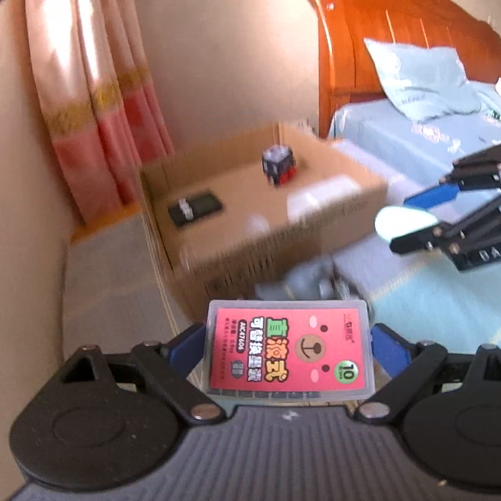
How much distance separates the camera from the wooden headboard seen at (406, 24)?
0.942m
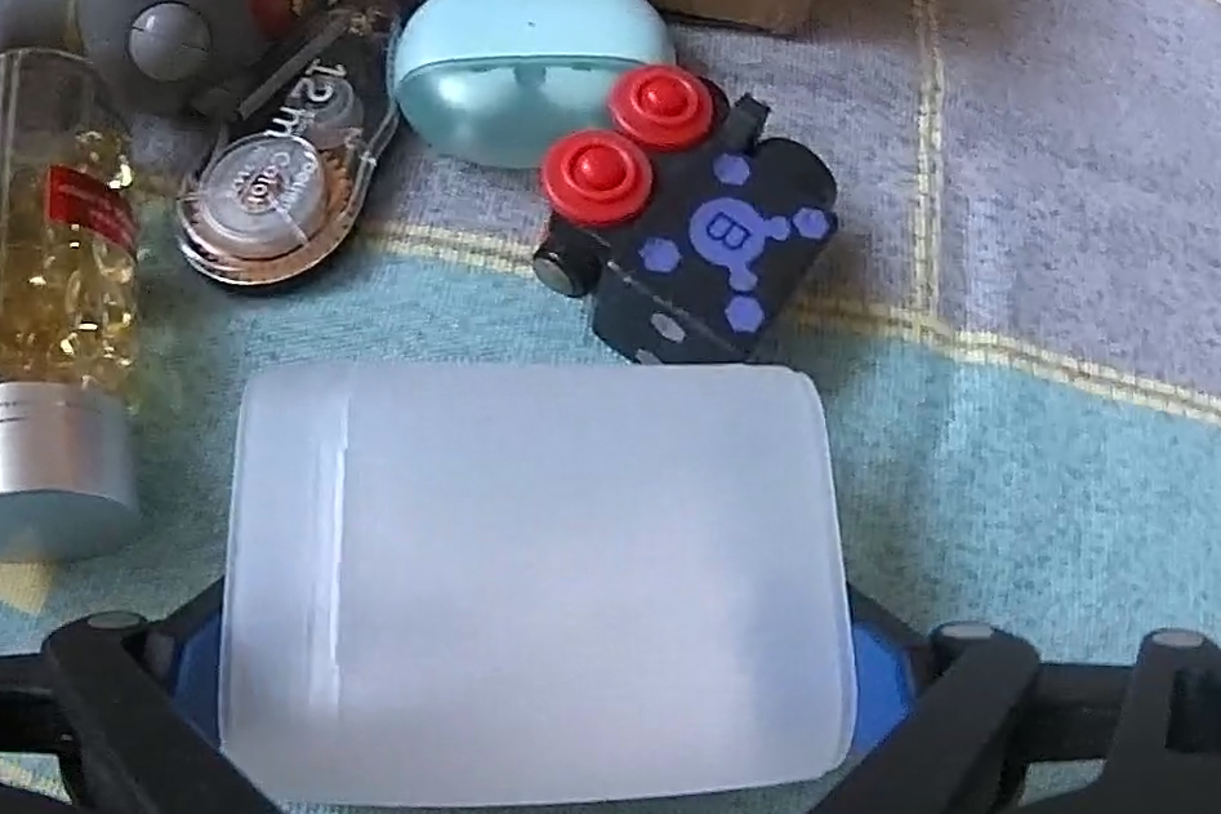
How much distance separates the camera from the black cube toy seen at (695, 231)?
0.163m
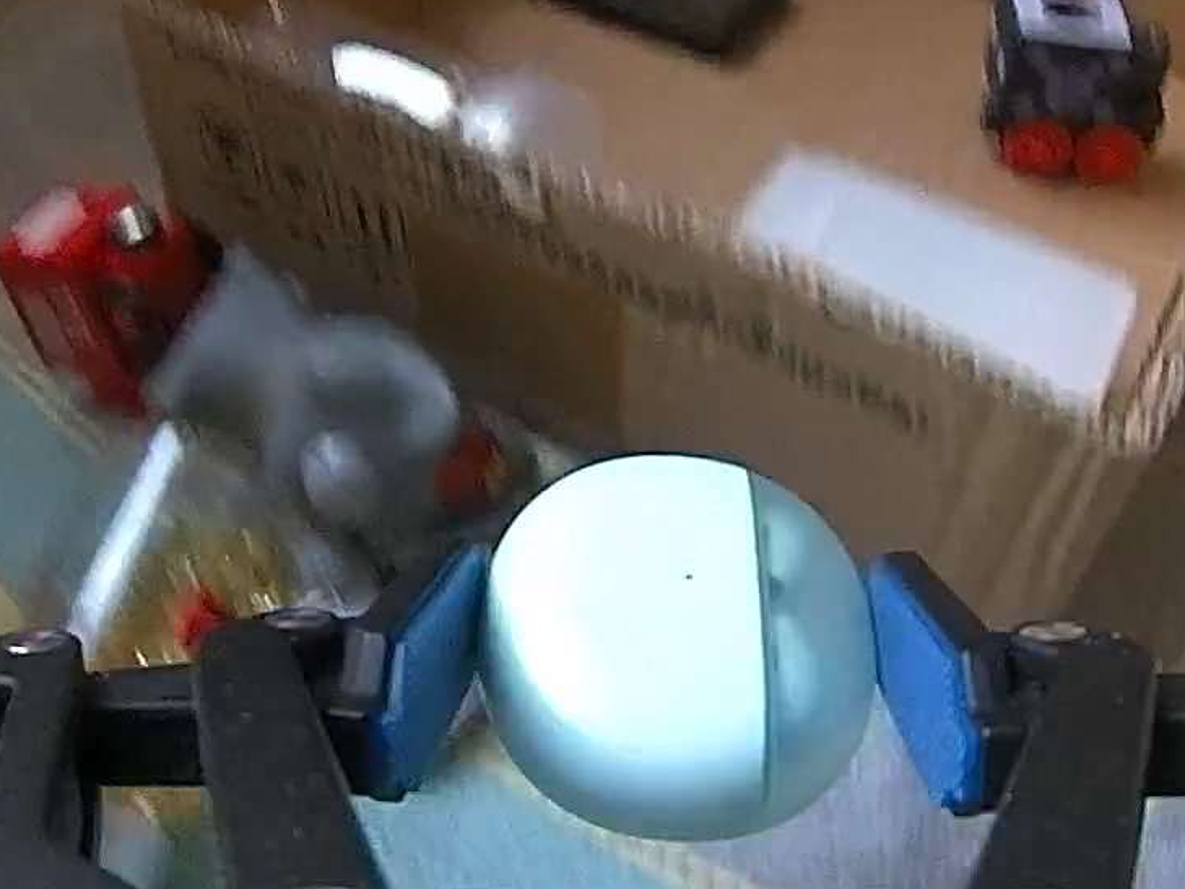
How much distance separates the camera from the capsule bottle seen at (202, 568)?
0.205m
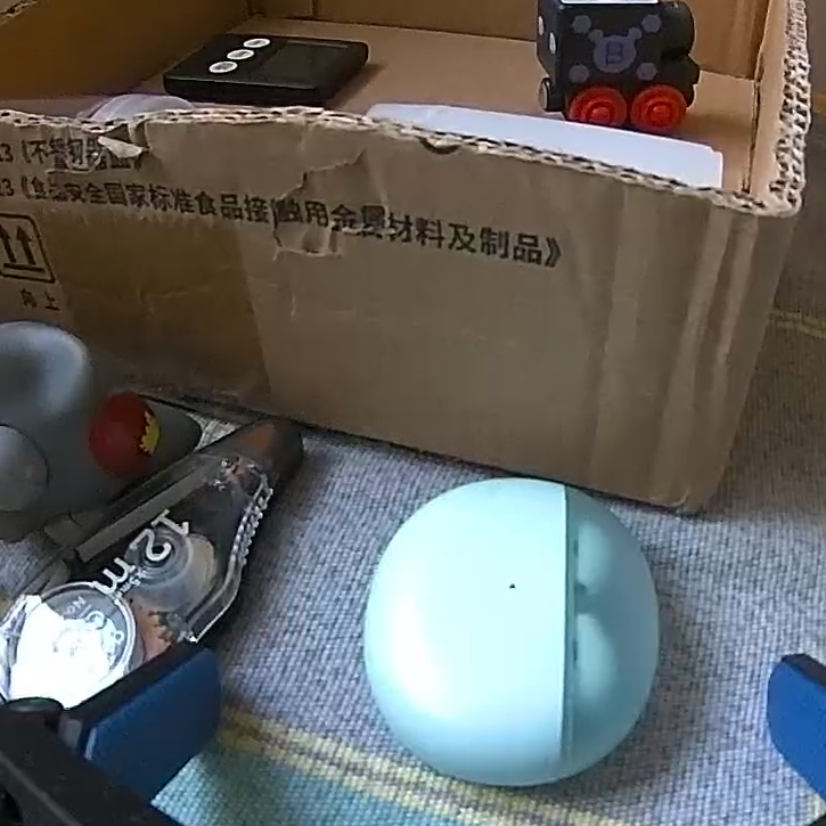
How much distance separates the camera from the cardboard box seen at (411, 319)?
0.155m
